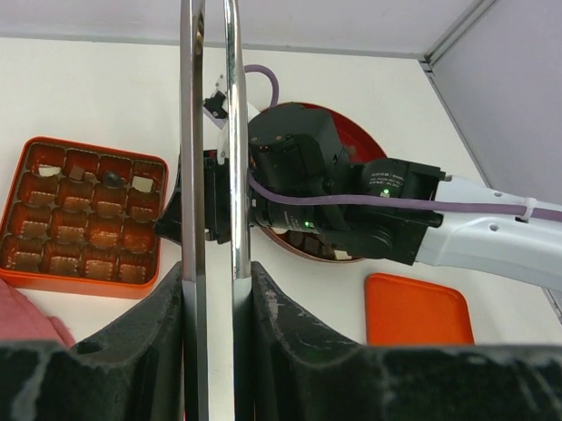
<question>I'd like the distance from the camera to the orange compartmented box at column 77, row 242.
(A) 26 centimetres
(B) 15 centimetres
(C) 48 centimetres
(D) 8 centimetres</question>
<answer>(C) 48 centimetres</answer>
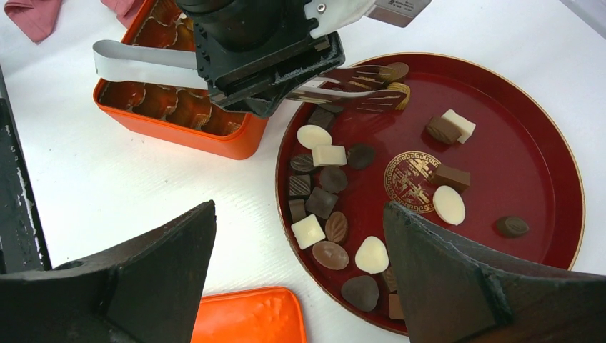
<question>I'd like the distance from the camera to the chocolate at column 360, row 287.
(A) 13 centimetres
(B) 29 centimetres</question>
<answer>(B) 29 centimetres</answer>
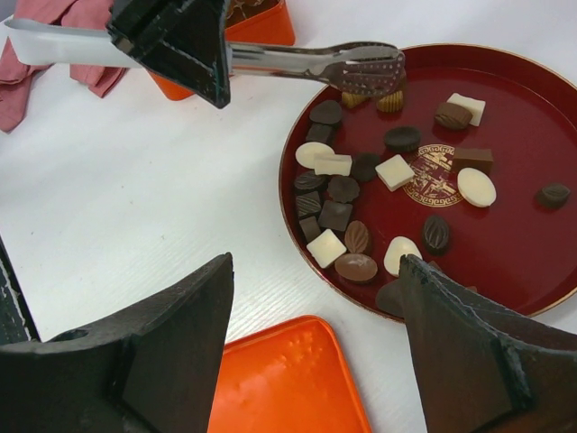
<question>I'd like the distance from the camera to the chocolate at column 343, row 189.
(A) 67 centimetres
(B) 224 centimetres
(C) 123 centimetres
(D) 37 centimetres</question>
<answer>(D) 37 centimetres</answer>
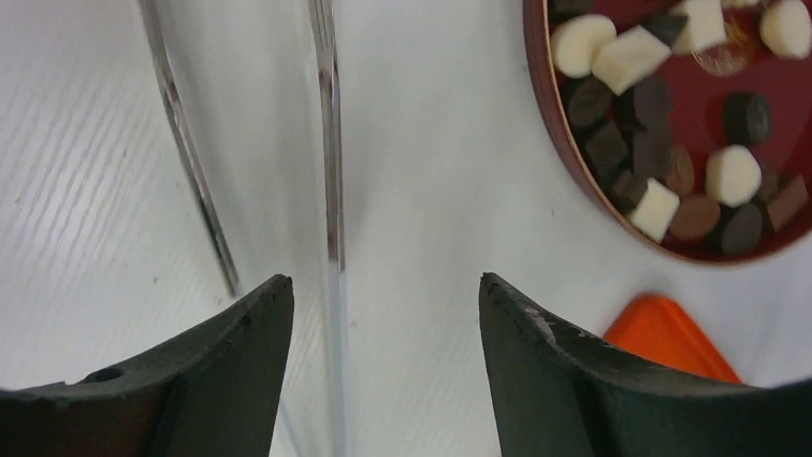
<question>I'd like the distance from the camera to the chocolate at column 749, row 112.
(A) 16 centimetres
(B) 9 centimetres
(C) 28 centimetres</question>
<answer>(C) 28 centimetres</answer>
